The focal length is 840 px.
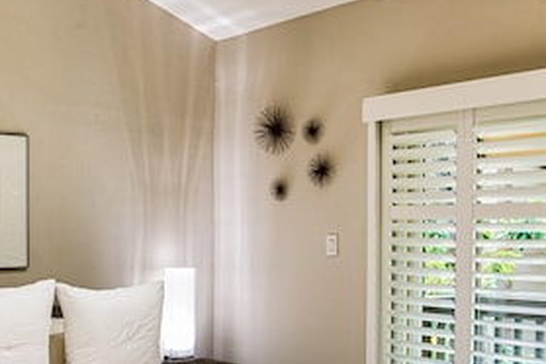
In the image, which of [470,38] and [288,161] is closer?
[470,38]

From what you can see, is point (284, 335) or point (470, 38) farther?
point (284, 335)

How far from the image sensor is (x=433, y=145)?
413 cm

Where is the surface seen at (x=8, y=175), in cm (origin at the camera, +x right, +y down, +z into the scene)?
(-141, -4, 436)

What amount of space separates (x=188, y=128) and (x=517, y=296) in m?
2.32

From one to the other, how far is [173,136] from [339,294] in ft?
4.74

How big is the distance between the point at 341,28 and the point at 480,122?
1073 mm

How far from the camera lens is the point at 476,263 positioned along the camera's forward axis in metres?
3.91

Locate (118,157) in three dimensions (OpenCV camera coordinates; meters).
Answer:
(-0.91, -0.15, 4.87)

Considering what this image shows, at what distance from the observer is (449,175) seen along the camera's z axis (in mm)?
4072

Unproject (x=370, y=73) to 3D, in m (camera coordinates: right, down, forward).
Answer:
(0.49, -0.56, 4.53)

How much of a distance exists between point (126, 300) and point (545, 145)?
2012 mm

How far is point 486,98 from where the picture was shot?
389cm

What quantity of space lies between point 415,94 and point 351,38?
2.17 feet

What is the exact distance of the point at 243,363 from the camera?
5.15 m

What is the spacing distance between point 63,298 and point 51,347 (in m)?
0.24

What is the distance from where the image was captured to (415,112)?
13.6 feet

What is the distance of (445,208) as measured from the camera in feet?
13.3

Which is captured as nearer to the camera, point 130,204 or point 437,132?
point 437,132

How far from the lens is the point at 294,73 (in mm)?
4919

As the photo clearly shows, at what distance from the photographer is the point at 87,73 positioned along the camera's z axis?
4.77 meters
